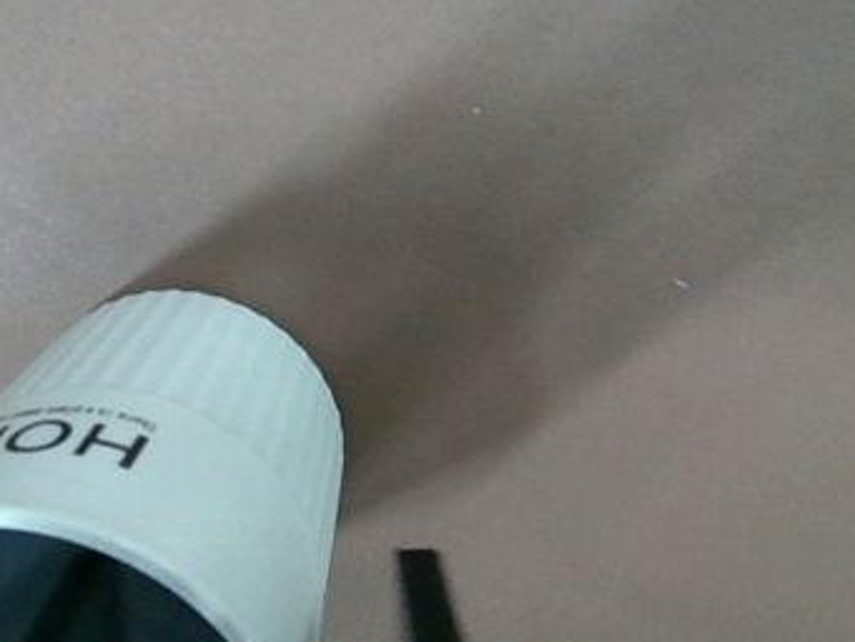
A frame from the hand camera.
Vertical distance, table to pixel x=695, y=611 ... 0.0 cm.
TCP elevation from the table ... 6.3 cm.
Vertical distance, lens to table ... 20.1 cm.
